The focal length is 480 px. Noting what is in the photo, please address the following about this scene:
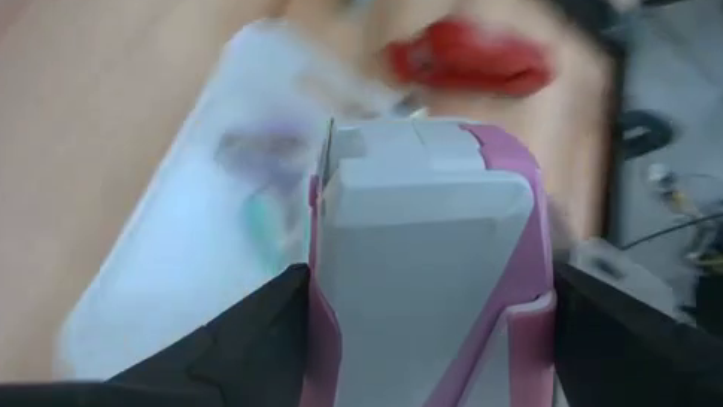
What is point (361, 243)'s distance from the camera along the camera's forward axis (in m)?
0.080

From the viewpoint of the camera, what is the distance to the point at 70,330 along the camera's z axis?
252mm

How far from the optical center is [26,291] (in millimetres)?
249

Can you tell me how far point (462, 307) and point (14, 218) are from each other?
25.8 centimetres

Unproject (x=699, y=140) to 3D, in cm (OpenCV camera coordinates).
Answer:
(190.7, -35.2, 261.4)

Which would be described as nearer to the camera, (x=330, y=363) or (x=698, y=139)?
(x=330, y=363)

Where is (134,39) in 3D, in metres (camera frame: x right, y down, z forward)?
(-0.140, -0.102, 0.305)

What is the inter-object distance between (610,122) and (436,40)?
1.003 feet

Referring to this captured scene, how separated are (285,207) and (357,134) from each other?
22.7 cm

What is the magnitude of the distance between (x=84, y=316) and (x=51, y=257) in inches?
1.40

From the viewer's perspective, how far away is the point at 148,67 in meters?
0.305

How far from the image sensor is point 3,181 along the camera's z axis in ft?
0.836

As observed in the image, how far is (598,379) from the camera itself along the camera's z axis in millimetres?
78

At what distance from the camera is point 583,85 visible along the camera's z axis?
564 mm

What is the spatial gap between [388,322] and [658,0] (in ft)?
9.476

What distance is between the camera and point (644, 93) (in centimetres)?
240.0

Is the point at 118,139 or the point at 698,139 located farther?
the point at 698,139

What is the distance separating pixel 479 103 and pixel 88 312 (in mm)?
359

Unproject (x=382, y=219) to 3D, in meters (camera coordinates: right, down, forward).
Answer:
(0.004, 0.003, 0.079)

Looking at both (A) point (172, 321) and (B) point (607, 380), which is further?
(A) point (172, 321)

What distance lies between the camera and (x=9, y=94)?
26.4 centimetres

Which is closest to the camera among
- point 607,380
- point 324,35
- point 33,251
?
point 607,380

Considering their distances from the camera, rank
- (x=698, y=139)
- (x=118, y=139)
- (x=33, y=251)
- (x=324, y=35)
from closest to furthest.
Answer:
(x=33, y=251) < (x=118, y=139) < (x=324, y=35) < (x=698, y=139)
